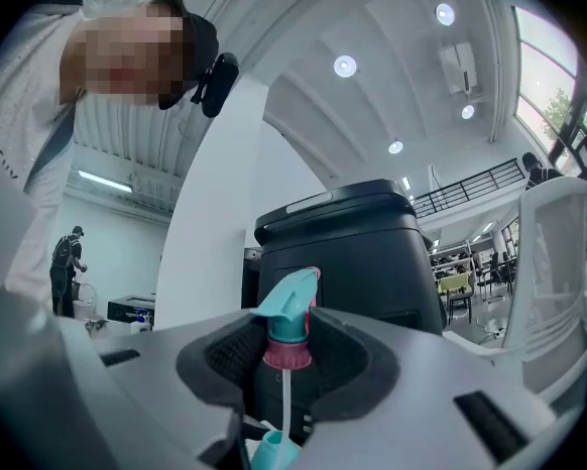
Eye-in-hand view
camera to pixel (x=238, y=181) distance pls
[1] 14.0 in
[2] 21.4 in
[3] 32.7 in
2
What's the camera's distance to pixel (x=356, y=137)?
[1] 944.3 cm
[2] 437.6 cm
2
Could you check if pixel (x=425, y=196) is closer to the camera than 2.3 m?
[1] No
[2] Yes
1
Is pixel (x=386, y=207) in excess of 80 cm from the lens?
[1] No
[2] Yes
1
